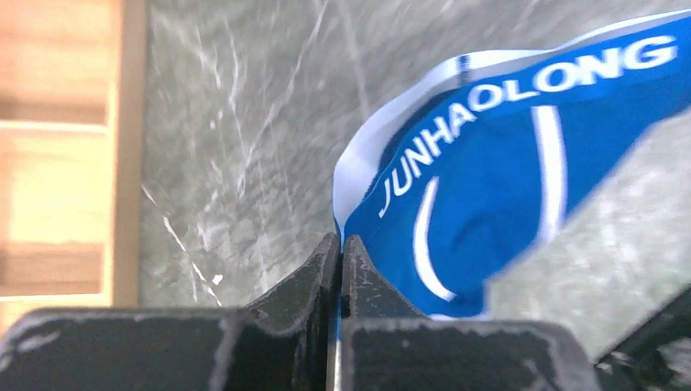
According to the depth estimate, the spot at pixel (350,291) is 3.5 inches from the camera.
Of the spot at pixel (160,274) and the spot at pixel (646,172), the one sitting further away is the spot at pixel (646,172).
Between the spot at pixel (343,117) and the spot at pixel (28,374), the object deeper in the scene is the spot at pixel (343,117).
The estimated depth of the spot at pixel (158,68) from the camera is 12.3 inches.
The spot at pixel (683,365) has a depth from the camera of 14.2 inches.
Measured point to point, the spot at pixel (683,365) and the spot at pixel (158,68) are 21.2 inches apart.
